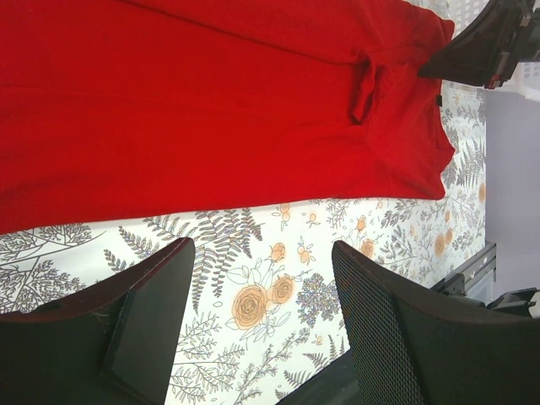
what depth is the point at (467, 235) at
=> Roughly 25.3 inches from the viewpoint.
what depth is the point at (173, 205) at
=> Roughly 9.6 inches from the viewpoint.
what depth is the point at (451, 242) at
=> Roughly 23.5 inches from the viewpoint.
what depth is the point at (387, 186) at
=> Roughly 16.8 inches from the viewpoint.
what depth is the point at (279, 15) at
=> Roughly 11.6 inches from the viewpoint.
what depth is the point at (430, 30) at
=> Roughly 18.0 inches from the viewpoint.
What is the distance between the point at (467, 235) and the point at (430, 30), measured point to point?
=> Somewhere around 15.4 inches.
